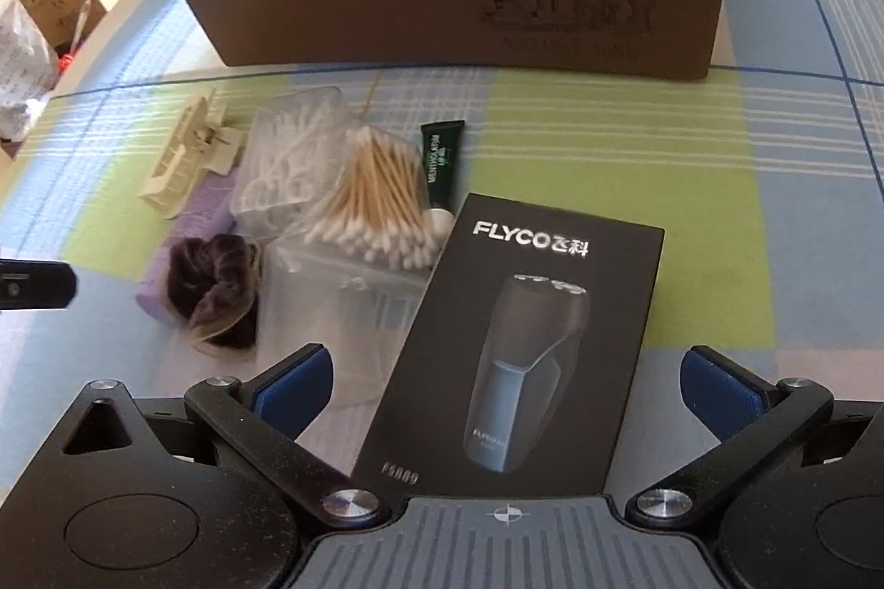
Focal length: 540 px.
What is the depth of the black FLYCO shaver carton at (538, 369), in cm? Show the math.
Actual size ≈ 7.7 cm
Endpoints: (407, 337), (628, 391)
Size in pixels = √((628 − 407)² + (391 − 337)²) = 228 px
Distance from the camera = focal length × actual size ÷ size in pixels = 540 × 7.7 ÷ 228 = 18.2 cm
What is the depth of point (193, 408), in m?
0.076
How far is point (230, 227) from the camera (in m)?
0.269
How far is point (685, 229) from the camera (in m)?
0.242
